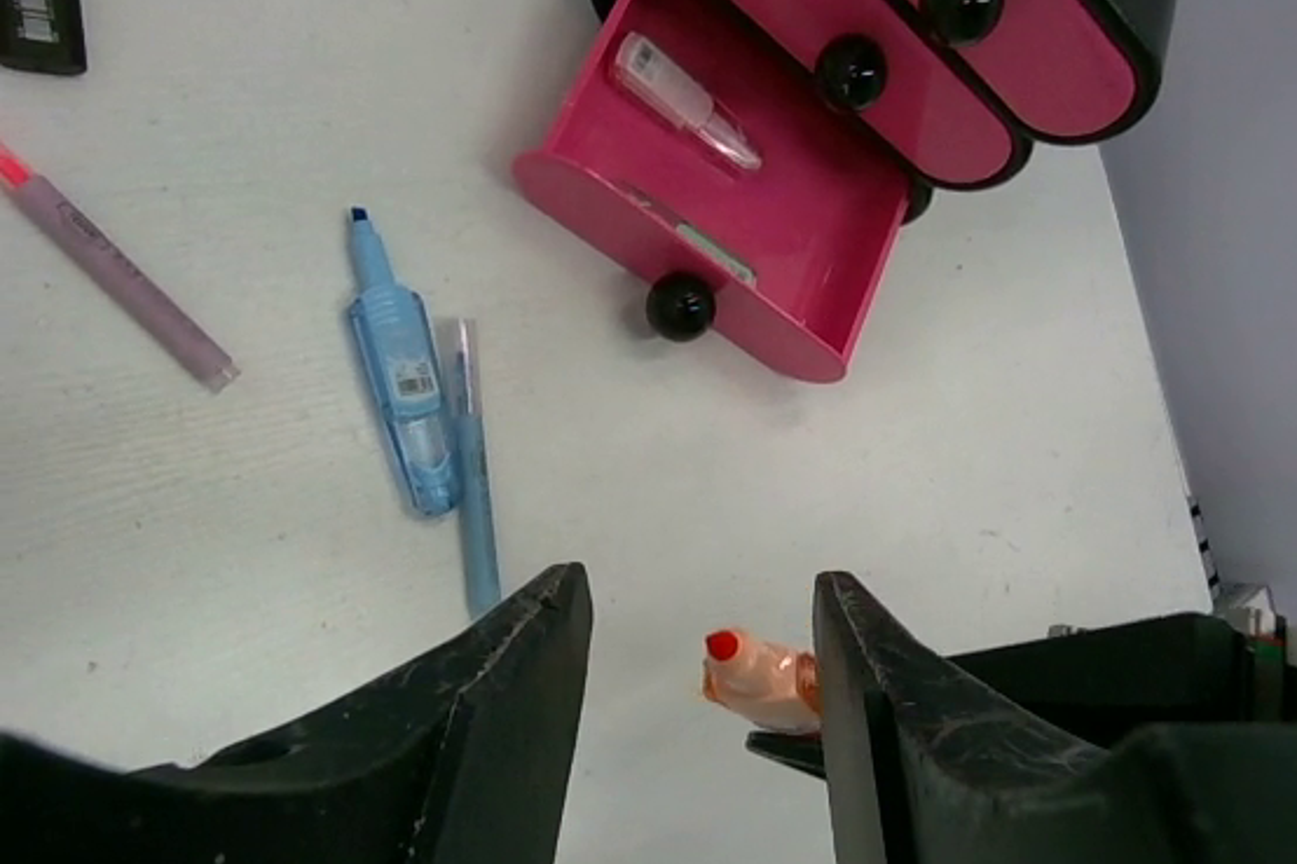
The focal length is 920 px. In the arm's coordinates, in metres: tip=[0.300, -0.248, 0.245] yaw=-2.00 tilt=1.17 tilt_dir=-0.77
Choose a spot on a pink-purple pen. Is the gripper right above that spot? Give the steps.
Pink-purple pen: at (50, 209)
Spot straight below the gripper: (328, 616)
Offset right in the image ≈ -0.095 m
Offset up in the image ≈ 0.123 m
Image right, in the arm's axes = (cos(yaw), sin(yaw)) = (cos(-2.00), sin(-2.00)) = (-0.416, -0.909)
Image up, in the arm's axes = (-sin(yaw), cos(yaw)) = (0.909, -0.416)
Move = offset right × image right + offset up × image up = -0.095 × (-0.416, -0.909) + 0.123 × (0.909, -0.416) = (0.151, 0.035) m
New position = tip + move = (0.300, -0.248) + (0.151, 0.035) = (0.451, -0.213) m
Length of the move = √(0.151² + 0.035²) = 0.155 m
Lined up (within 0.02 m)? 0.155 ≥ 0.02, so no
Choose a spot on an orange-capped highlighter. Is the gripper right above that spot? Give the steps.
Orange-capped highlighter: at (757, 677)
Spot straight below the gripper: (328, 616)
Offset right in the image ≈ 0.035 m
Offset up in the image ≈ -0.016 m
Image right, in the arm's axes = (cos(yaw), sin(yaw)) = (cos(-2.00), sin(-2.00)) = (-0.416, -0.909)
Image up, in the arm's axes = (-sin(yaw), cos(yaw)) = (0.909, -0.416)
Move = offset right × image right + offset up × image up = 0.035 × (-0.416, -0.909) + (-0.016) × (0.909, -0.416) = (-0.029, -0.025) m
New position = tip + move = (0.300, -0.248) + (-0.029, -0.025) = (0.271, -0.273) m
Length of the move = √((-0.029)² + (-0.025)²) = 0.038 m
Lined up (within 0.02 m)? 0.038 ≥ 0.02, so no
